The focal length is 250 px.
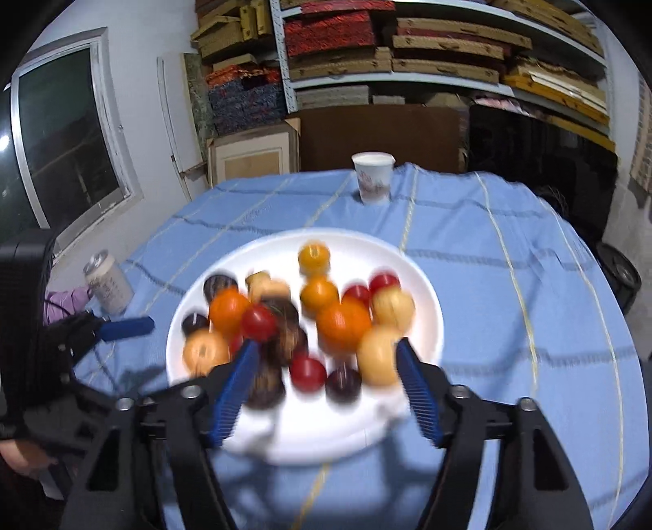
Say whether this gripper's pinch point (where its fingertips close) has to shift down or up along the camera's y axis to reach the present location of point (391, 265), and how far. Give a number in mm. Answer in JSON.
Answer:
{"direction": "up", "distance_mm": 50}

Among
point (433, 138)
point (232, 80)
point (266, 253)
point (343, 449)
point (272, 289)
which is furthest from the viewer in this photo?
point (232, 80)

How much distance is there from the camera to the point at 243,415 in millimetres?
172

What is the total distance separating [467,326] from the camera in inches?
8.68

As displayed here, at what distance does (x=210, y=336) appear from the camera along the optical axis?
199 millimetres

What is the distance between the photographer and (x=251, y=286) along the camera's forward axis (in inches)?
9.40

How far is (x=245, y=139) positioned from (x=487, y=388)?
1.547 m

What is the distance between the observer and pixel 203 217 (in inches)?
19.40

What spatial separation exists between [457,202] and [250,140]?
1.262m

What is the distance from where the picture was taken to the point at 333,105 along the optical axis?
110.1cm

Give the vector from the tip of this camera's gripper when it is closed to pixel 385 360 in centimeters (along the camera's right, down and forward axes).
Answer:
(3.9, 2.1, 3.7)

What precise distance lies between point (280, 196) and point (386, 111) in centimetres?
89.2

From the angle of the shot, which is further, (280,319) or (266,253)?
(266,253)

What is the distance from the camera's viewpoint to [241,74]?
1141mm

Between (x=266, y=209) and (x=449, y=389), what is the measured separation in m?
0.467

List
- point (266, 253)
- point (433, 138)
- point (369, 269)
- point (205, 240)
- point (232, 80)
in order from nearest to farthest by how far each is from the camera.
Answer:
1. point (369, 269)
2. point (266, 253)
3. point (205, 240)
4. point (433, 138)
5. point (232, 80)

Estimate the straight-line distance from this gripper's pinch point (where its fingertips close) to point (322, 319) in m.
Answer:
0.074

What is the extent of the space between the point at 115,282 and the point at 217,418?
35.4cm

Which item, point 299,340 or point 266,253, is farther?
point 266,253

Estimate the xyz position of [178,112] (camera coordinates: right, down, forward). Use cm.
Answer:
(-90.9, -101.0, 107.8)

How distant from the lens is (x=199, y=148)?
1332 mm

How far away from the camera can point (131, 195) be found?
3.456 ft

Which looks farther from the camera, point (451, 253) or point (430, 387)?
point (451, 253)

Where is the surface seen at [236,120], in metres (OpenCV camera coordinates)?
(-0.585, -1.017, 1.307)

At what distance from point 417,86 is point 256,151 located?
3.103 feet

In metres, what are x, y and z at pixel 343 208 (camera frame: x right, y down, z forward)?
(0.029, -0.127, 0.443)

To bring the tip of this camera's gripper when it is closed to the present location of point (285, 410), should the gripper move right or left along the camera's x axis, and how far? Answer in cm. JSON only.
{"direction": "left", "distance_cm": 3.4}
